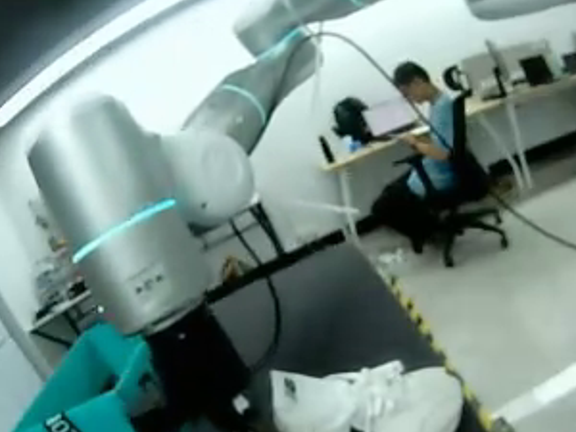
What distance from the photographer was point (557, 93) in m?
3.283

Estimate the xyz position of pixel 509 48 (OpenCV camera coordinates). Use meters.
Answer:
(1.976, -1.652, 3.144)

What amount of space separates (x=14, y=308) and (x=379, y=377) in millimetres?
3767

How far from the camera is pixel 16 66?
2760 millimetres

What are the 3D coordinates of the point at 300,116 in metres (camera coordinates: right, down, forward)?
(0.094, -0.828, 3.282)

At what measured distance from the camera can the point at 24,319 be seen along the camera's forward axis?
3.084 meters

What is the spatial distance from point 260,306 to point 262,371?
11.60 inches

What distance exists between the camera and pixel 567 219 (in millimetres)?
2131

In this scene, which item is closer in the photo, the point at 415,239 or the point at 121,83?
the point at 415,239

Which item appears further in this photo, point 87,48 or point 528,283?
point 87,48

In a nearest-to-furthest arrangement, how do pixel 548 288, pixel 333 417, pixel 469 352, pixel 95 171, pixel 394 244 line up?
pixel 95 171 < pixel 333 417 < pixel 469 352 < pixel 548 288 < pixel 394 244

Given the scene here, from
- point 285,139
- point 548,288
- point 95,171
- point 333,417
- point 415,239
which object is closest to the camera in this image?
point 95,171

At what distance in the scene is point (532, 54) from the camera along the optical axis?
3109 millimetres

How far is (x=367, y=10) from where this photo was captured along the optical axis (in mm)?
3106

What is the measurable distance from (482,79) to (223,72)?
2201mm

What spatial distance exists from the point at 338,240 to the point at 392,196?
97.4 cm

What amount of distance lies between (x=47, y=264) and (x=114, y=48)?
204.3cm

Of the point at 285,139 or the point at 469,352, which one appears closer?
the point at 469,352

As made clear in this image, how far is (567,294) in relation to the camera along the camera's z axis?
1525 millimetres

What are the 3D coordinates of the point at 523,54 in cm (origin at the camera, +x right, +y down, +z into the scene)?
(211.2, -161.8, 312.6)

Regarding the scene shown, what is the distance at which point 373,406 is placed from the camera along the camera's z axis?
0.343m

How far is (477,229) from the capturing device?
2.587 metres

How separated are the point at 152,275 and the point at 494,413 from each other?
132.9cm
